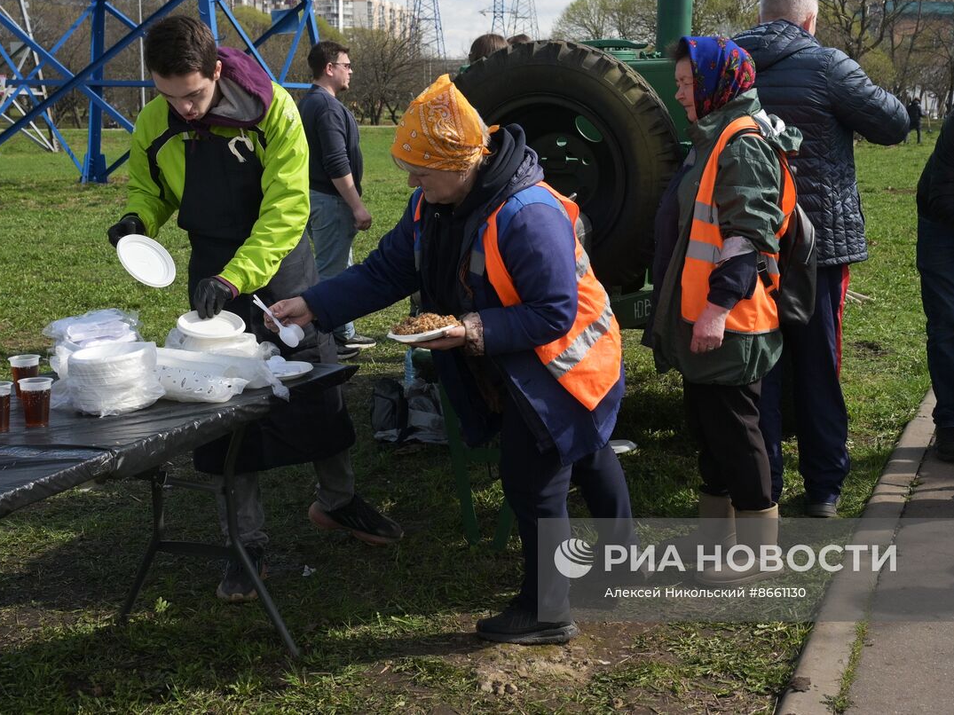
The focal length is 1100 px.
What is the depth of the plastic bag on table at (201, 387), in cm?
288.1
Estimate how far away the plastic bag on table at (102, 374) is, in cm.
277.9
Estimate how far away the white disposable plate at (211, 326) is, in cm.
306.1
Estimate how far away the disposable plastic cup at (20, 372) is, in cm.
292.8
